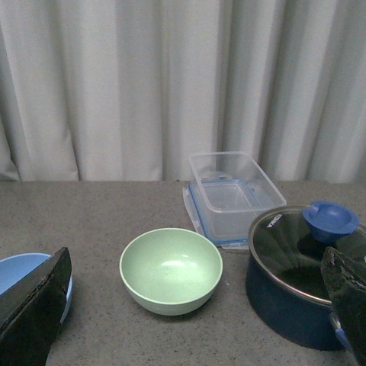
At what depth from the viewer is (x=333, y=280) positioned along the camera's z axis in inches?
3.81

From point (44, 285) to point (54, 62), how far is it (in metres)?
0.569

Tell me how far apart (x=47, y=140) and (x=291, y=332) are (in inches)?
21.80

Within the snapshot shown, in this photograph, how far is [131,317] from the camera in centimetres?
38.3

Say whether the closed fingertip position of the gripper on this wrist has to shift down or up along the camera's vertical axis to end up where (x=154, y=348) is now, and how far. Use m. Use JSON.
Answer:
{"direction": "down", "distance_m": 0.170}

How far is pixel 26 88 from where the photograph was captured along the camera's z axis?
553 mm

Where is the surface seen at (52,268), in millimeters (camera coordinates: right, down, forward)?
(-37, 24, 84)

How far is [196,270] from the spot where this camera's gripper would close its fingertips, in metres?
0.353

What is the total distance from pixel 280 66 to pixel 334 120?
0.176 meters

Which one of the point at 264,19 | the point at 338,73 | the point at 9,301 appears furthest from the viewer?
the point at 338,73

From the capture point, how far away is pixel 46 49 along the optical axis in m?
0.532

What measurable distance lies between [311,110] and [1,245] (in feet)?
2.101

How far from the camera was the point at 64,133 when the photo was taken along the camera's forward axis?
0.621 m

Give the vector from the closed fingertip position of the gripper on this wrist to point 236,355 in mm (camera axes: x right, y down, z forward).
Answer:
(59, 174, 248)

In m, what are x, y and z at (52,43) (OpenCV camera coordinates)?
(-0.236, -0.251, 0.534)

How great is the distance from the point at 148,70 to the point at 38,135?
263 millimetres

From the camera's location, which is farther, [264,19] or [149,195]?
[149,195]

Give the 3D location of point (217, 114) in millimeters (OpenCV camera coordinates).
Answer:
(70, -142, 633)

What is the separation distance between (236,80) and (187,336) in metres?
0.482

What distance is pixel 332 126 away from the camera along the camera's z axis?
0.686 metres

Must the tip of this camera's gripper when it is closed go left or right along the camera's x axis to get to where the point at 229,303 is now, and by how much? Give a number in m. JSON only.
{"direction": "right", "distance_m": 0.059}

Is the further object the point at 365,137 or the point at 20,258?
the point at 365,137

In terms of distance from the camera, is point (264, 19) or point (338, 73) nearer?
point (264, 19)

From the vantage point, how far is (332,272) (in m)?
0.097

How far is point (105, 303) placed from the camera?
0.400m

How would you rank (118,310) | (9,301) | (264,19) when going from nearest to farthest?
1. (9,301)
2. (118,310)
3. (264,19)

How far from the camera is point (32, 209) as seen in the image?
0.586 meters
